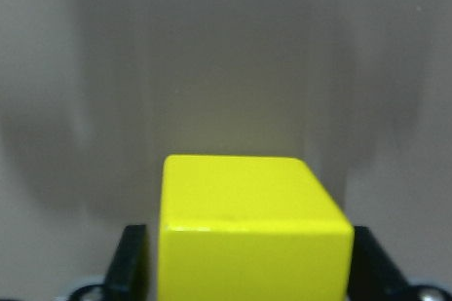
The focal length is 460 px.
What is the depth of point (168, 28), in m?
0.16
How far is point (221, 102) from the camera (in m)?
0.16
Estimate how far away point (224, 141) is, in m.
0.17
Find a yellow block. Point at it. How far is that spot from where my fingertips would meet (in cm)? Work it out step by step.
Where the fingertips would meet: pixel (239, 210), depth ≈ 15.9 cm
Yellow block: pixel (253, 255), depth ≈ 11.8 cm
Forward = object depth − fingertip depth = 11.8 − 15.9 = -4.1 cm
Right of the fingertips ≈ 0.1 cm
Down from the fingertips ≈ 0.2 cm
Total distance = √(forward² + right² + down²) = √((-4.1)² + 0.1² + 0.2²) = 4.1 cm
